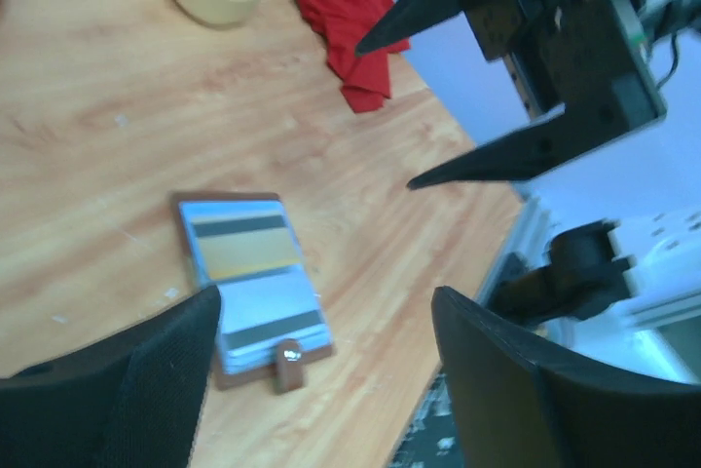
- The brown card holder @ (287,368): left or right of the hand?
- Left
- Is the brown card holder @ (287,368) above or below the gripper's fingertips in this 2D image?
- Below
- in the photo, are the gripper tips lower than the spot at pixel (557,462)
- No
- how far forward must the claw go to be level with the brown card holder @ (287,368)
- Approximately 4.2 centimeters
